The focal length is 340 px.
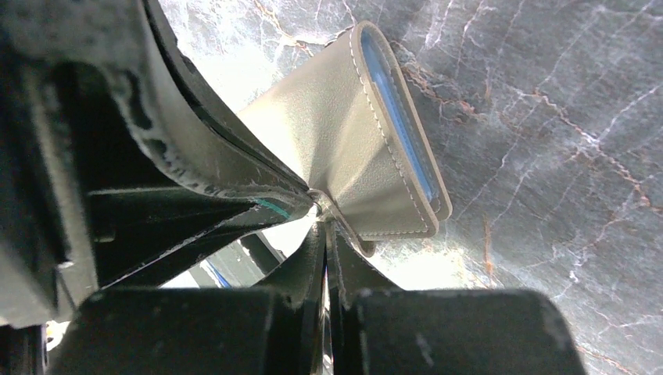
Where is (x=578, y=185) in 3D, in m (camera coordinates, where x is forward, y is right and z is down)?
(0.096, 0.071, -0.001)

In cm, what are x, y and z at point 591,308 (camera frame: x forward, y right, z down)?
(10.5, 8.2, 3.8)

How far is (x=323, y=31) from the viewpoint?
134mm

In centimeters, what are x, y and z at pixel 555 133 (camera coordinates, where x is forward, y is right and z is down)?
(9.5, 6.4, -1.6)

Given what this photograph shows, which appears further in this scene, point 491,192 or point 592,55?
point 491,192

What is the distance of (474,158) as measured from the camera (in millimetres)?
113

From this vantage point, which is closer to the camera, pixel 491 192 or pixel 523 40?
pixel 523 40

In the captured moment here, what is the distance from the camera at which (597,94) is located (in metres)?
0.086

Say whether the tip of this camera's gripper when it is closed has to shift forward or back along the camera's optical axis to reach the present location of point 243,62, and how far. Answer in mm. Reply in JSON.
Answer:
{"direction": "forward", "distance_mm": 22}

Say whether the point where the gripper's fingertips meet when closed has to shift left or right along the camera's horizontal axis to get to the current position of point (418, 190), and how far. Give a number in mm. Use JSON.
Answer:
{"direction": "right", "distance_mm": 32}

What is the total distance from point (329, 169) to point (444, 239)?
53 millimetres

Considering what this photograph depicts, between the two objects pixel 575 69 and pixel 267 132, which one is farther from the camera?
pixel 267 132

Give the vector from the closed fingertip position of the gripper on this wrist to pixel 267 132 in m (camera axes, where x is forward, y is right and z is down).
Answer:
(0.005, -0.027, -0.043)

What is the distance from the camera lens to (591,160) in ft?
0.301

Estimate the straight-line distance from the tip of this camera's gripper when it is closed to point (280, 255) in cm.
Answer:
7.8

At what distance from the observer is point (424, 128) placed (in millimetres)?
120

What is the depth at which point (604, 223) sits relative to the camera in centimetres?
9.5

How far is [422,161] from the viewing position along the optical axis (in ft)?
0.395

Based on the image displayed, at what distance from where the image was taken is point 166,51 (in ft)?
0.200

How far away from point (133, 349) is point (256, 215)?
0.287 feet

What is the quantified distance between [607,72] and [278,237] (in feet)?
0.563

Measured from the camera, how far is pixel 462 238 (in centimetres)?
12.6

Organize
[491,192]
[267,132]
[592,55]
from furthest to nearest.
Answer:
[267,132]
[491,192]
[592,55]

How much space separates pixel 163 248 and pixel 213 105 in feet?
0.140

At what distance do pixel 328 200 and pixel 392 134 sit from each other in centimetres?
4.3

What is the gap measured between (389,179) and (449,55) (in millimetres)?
45

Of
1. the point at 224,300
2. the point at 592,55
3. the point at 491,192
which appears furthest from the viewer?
the point at 491,192
